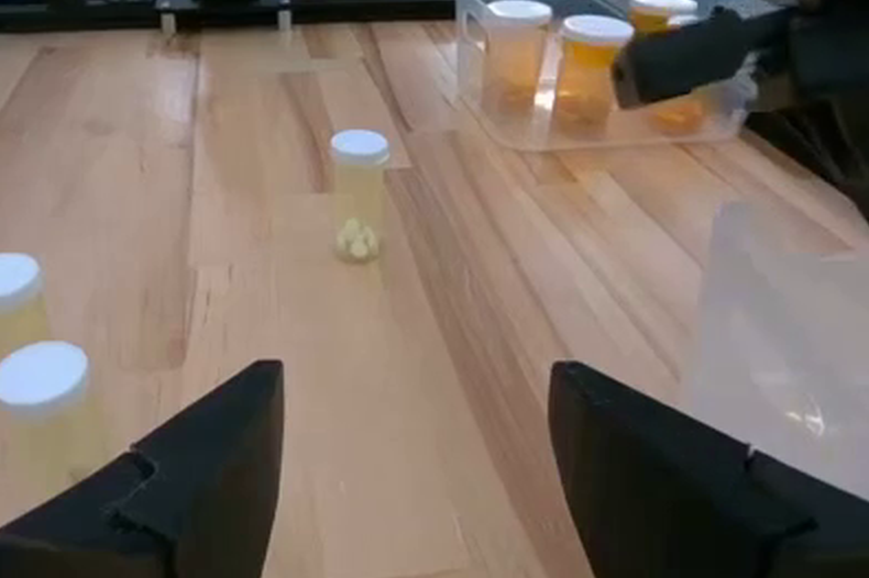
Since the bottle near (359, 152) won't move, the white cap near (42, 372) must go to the right in the image to meet it.
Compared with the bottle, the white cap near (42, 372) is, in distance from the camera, closer.
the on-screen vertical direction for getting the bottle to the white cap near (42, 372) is down
